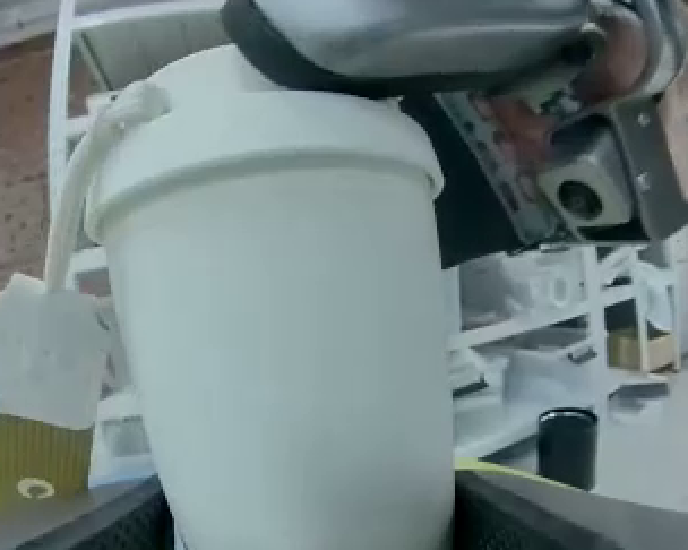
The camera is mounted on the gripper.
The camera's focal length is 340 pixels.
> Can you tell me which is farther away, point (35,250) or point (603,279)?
point (603,279)
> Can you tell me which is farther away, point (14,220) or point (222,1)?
point (14,220)
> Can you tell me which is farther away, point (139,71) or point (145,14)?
point (139,71)
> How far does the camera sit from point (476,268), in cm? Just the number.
119
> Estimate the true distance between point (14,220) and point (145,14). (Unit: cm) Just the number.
116
